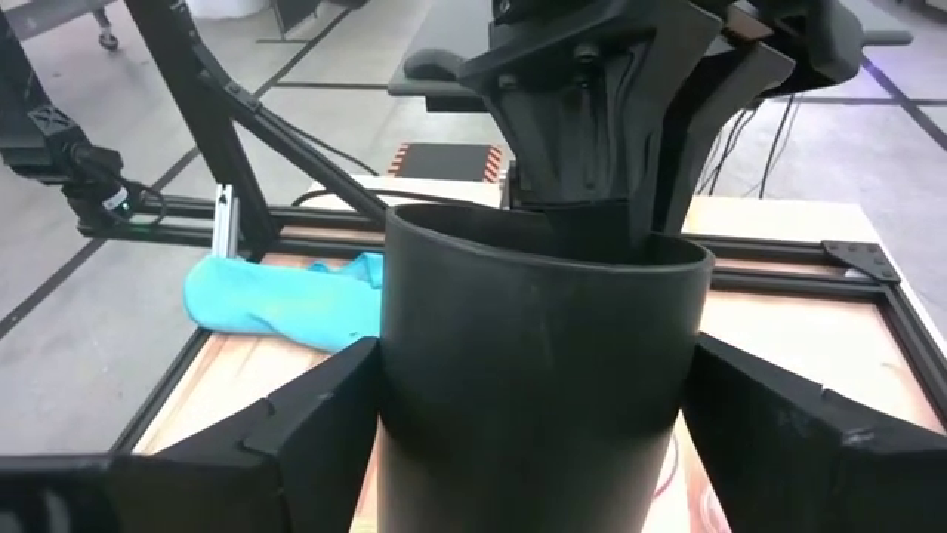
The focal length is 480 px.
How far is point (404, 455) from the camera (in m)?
0.092
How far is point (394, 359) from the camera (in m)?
0.090
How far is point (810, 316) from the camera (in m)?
0.514
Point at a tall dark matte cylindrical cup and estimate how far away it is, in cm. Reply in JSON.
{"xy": [537, 339], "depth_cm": 7.5}
